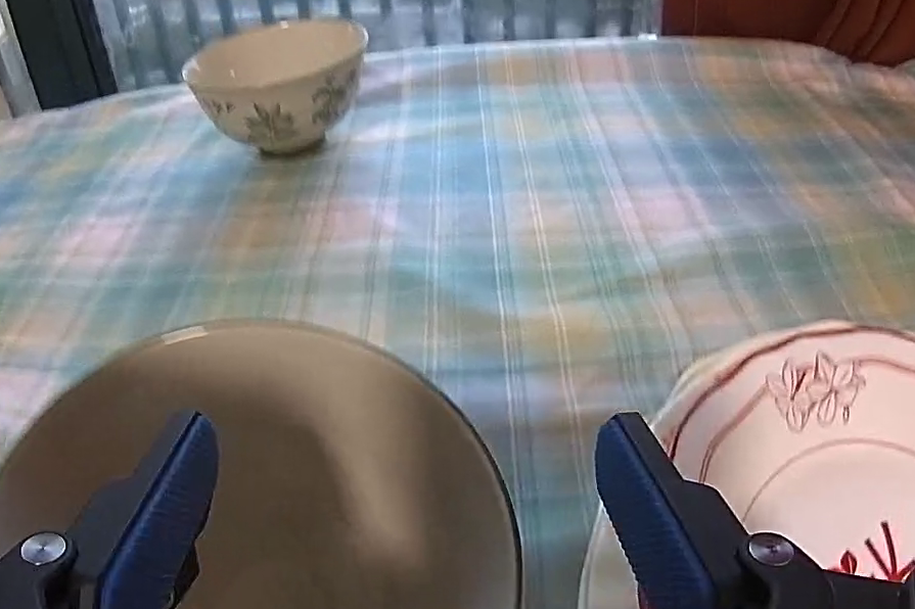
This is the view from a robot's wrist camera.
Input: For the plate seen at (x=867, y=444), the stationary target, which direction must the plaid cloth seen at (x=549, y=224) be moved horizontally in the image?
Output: right
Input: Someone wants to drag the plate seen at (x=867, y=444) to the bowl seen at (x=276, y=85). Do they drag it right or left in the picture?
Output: left
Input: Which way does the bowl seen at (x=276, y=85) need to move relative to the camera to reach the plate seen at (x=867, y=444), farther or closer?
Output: closer
